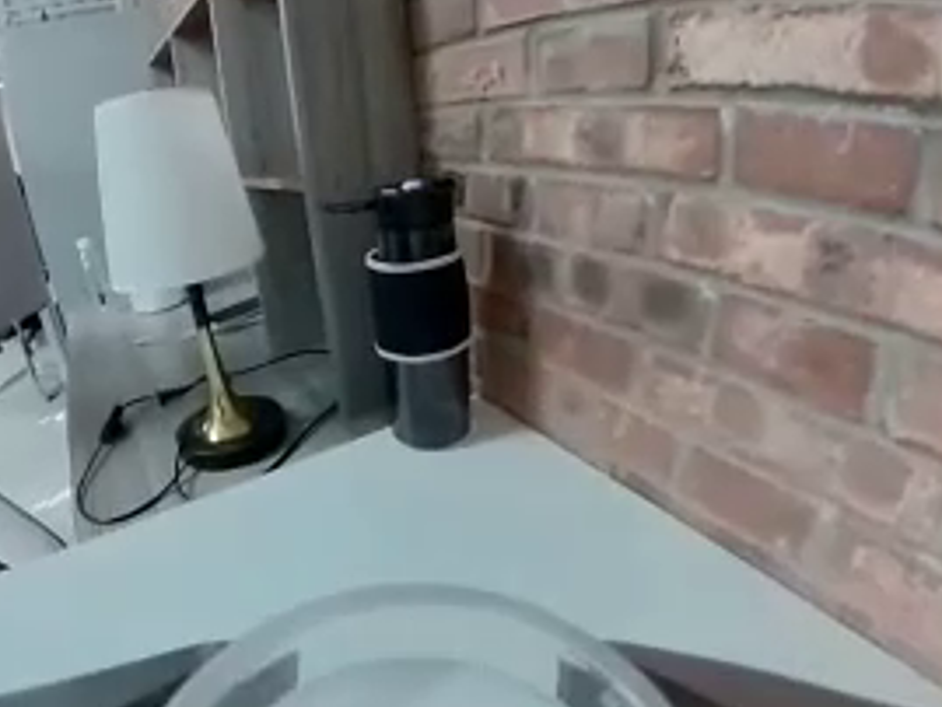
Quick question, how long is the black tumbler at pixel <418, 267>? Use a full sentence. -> Along its longest axis, the black tumbler at pixel <418, 267> measures 24.8 centimeters.
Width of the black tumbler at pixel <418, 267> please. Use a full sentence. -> For the black tumbler at pixel <418, 267>, the width is 8.0 centimeters.
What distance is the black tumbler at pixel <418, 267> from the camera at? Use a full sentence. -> The black tumbler at pixel <418, 267> lies at roughly 43.4 centimeters from the camera.
